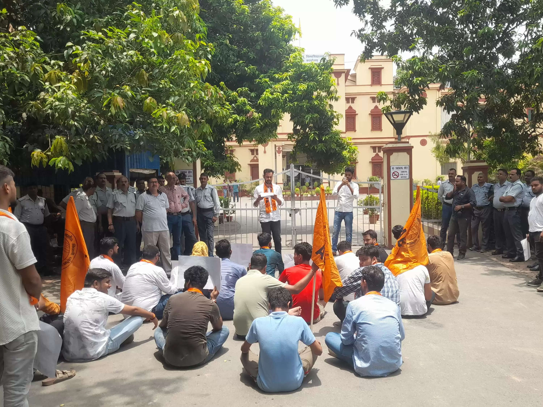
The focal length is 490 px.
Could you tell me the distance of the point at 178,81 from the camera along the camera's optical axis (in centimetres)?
836

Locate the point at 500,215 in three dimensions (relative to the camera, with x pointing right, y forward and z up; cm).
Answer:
(489, 1004, -26)

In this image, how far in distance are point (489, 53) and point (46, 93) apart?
951 centimetres

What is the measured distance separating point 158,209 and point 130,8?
3467mm

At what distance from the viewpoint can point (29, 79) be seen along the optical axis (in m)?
7.38

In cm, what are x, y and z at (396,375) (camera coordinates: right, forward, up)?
(121, 461, -167)

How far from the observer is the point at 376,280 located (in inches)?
180

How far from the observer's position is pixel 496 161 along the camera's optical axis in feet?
42.8

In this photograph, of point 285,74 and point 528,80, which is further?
point 285,74

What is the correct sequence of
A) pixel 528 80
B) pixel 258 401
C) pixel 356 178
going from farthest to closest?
pixel 356 178
pixel 528 80
pixel 258 401

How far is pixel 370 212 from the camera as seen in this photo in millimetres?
14615

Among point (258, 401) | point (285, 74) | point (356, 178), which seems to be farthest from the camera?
point (356, 178)

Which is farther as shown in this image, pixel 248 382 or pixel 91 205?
pixel 91 205

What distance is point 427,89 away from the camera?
1358 cm

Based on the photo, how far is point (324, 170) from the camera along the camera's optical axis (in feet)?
61.7

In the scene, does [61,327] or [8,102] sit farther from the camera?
[8,102]

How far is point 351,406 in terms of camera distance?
4043 millimetres

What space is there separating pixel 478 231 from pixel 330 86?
8.59 m

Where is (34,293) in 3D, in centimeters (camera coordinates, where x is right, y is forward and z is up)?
(-157, 335, -60)

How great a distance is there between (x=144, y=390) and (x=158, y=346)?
74cm

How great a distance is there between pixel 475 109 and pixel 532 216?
3.74 metres

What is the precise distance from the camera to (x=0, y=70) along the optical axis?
7249 millimetres

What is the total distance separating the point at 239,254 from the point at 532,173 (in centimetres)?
635
